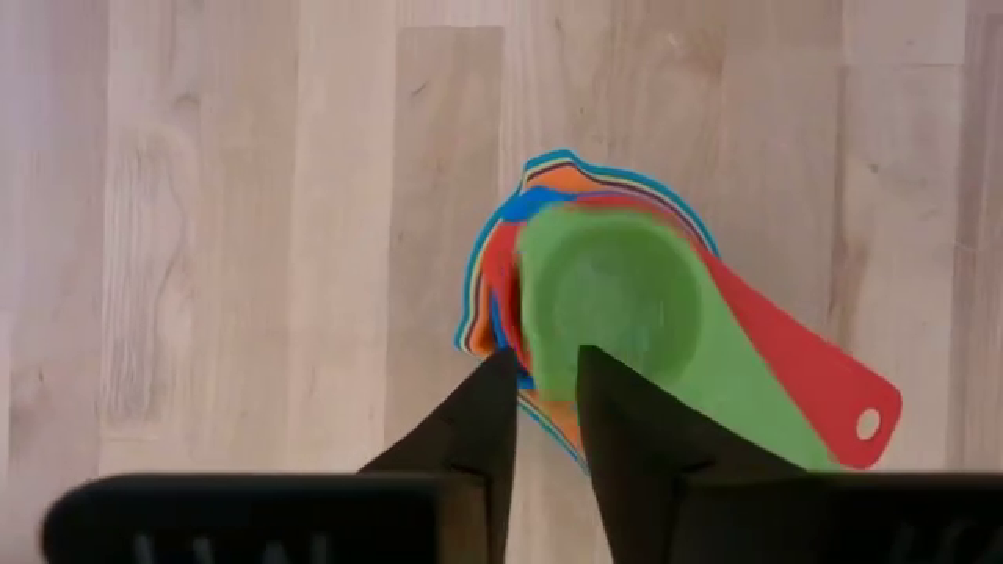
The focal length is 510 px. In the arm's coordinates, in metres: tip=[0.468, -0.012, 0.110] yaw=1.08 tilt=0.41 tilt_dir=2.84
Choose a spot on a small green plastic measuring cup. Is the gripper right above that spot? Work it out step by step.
Small green plastic measuring cup: at (621, 295)
Where the gripper would land: (551, 362)
Gap right in the picture ≈ 0.020 m
Gap up in the picture ≈ 0.018 m
Picture right, in the arm's axes = (cos(yaw), sin(yaw)) = (cos(1.08), sin(1.08)) = (0.471, 0.882)
Picture up, in the arm's axes = (-sin(yaw), cos(yaw)) = (-0.882, 0.471)
Move = gap right × picture right + gap up × picture up = 0.020 × (0.471, 0.882) + 0.018 × (-0.882, 0.471) = (-0.006, 0.026) m
New position = tip + move = (0.468, -0.012) + (-0.006, 0.026) = (0.462, 0.014) m
Length of the move = √((-0.006)² + 0.026²) = 0.027 m
Lined up (within 0.02 m)? 0.027 ≥ 0.02, so no
